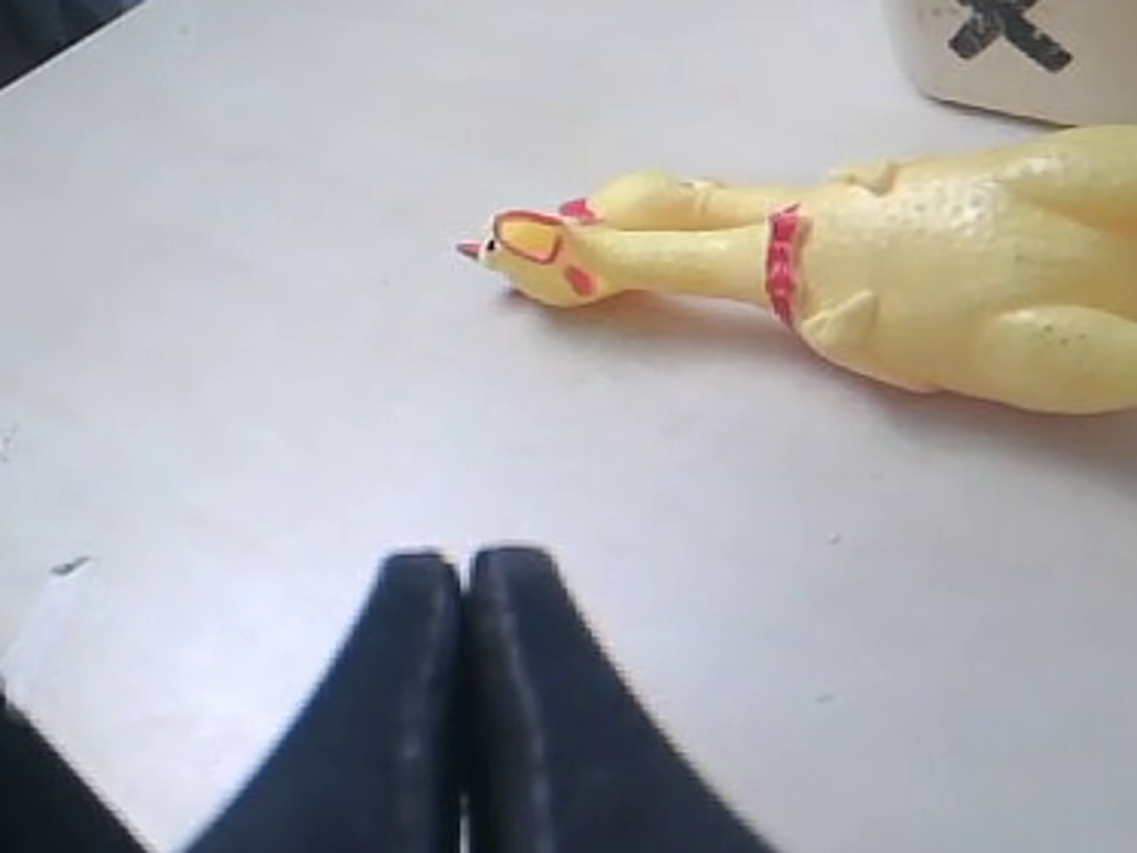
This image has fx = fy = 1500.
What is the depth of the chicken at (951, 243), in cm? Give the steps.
Physical span ≈ 7.8 cm
Edges: (951, 156), (951, 391)
Apparent span = 391 - 156 = 235 px
Depth = focal length * physical span / apparent span = 1500 * 7.8 / 235 = 49.8 cm
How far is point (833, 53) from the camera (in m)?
0.740
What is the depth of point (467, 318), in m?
0.656
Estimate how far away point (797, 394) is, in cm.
55.2
